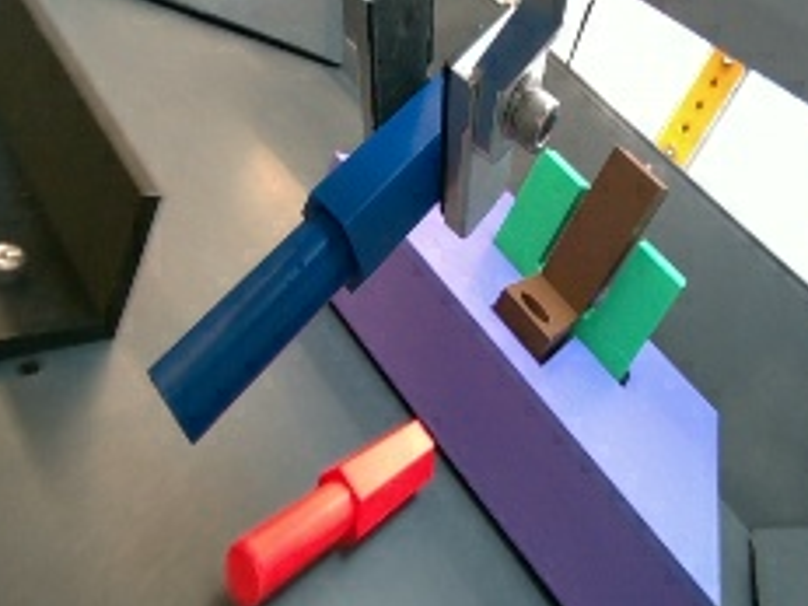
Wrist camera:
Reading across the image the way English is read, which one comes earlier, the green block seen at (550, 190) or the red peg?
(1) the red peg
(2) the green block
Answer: 1
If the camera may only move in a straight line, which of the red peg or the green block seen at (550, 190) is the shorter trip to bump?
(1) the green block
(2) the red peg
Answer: 2
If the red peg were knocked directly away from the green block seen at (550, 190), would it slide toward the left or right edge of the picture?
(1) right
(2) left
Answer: 2
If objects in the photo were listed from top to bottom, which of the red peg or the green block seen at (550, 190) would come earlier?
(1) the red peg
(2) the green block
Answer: 2
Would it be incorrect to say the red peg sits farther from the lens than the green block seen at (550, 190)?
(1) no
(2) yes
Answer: 2
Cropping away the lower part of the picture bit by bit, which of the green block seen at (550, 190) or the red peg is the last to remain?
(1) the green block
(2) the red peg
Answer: 1
